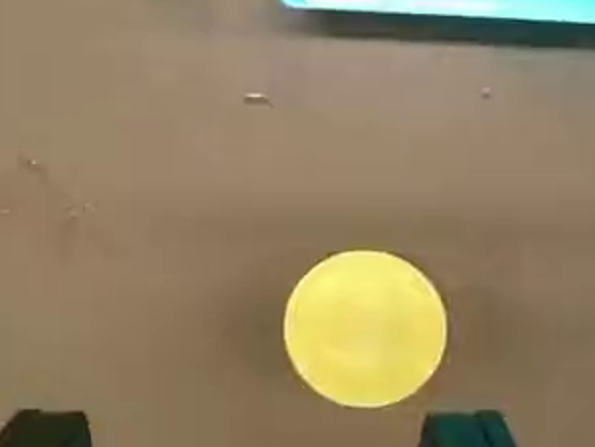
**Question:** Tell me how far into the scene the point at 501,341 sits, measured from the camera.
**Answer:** Estimated at 599 mm.

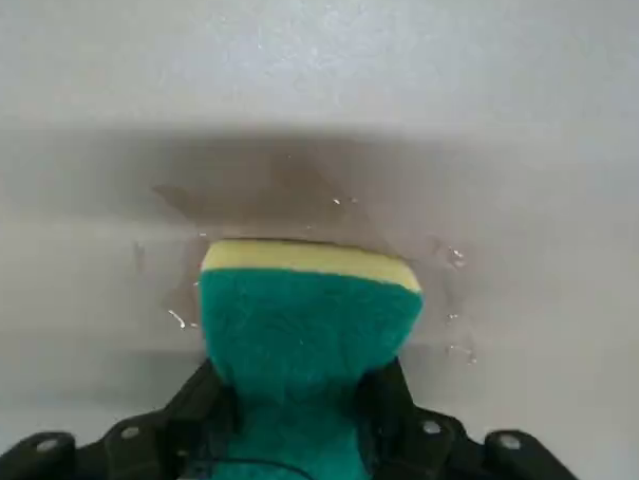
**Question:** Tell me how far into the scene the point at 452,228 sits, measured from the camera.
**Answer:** Estimated at 143 mm.

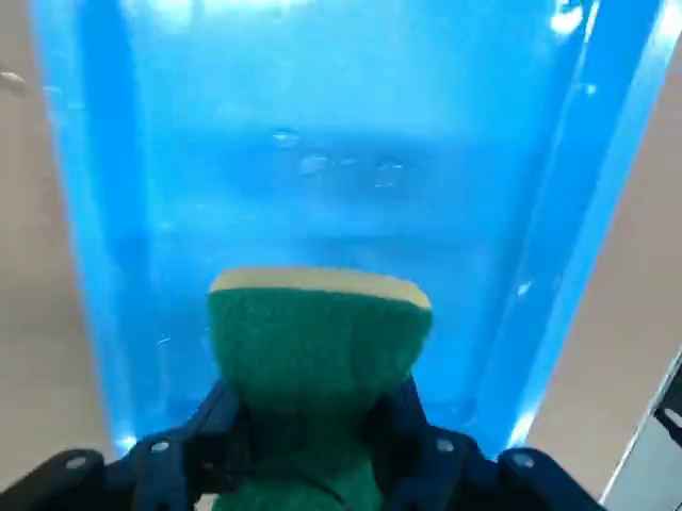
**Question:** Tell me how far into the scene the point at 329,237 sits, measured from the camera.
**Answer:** Estimated at 228 mm.

